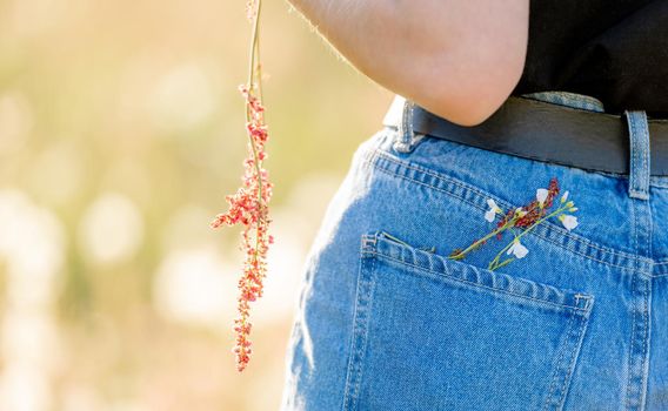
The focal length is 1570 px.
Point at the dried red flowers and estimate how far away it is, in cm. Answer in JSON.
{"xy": [522, 223], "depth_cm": 99.0}
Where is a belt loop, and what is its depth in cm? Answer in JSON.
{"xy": [639, 154], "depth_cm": 99.5}
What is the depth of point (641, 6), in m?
0.997
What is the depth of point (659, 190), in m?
1.003
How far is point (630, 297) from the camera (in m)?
0.974
